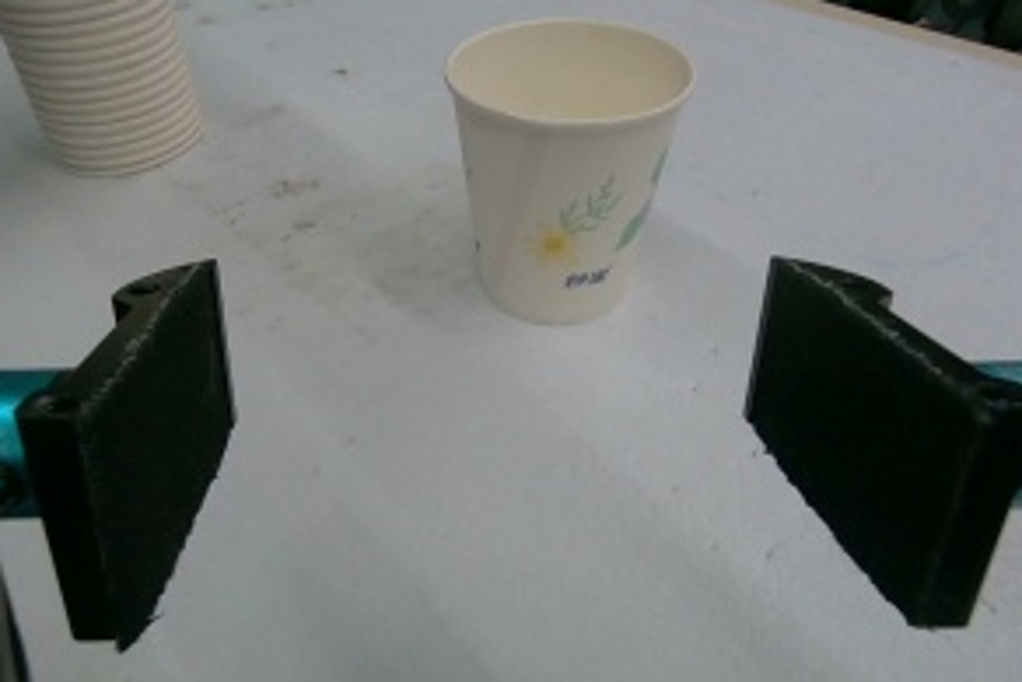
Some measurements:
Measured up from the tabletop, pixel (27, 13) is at 2.8 inches.
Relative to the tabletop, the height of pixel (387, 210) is 0.0 inches.
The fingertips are 3.7 inches off the tabletop.
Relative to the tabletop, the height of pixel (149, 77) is 1.5 inches.
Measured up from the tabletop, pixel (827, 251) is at 0.0 inches.
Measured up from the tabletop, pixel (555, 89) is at 2.4 inches.
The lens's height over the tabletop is 7.0 inches.
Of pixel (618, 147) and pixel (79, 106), pixel (79, 106) is lower.
